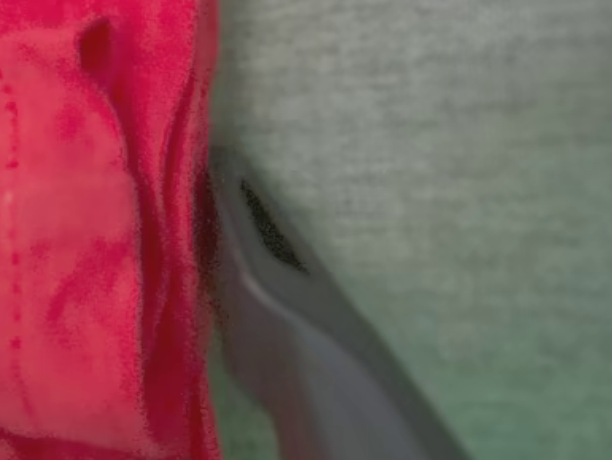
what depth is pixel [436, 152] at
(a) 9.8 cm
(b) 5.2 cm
a
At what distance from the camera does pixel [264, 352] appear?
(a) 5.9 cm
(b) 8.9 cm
b
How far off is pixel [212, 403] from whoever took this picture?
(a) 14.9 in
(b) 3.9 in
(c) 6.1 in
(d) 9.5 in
b
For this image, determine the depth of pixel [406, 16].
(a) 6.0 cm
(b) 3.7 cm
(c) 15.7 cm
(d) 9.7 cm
d
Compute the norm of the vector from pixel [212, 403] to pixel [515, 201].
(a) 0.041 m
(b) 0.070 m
a
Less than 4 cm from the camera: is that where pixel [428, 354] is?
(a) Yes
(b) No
b
